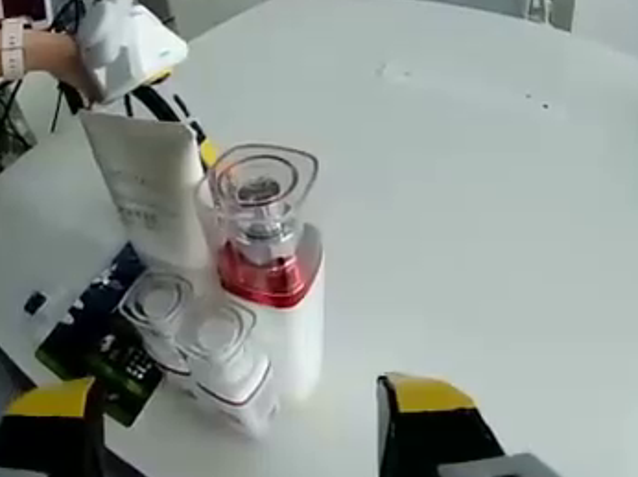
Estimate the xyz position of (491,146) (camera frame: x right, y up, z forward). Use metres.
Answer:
(0.206, 0.102, 0.417)

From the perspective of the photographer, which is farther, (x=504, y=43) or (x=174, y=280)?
(x=504, y=43)

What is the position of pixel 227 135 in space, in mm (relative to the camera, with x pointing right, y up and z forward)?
(-108, 124, 445)

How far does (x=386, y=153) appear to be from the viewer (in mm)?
411

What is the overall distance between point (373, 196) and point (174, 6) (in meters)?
3.098

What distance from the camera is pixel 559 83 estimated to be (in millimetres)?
549

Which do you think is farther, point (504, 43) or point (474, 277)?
point (504, 43)

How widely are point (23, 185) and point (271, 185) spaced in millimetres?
459

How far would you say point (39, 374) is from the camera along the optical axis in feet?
0.752

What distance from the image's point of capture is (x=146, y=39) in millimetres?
230

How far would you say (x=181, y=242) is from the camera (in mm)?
145

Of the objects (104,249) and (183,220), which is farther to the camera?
(104,249)

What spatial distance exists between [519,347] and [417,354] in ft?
0.260

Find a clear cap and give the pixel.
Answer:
(264, 264)

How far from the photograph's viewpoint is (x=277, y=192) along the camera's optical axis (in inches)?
5.01

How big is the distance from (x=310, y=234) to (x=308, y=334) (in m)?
0.051

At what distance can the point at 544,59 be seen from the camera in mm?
624

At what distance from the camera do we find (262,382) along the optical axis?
0.164 m
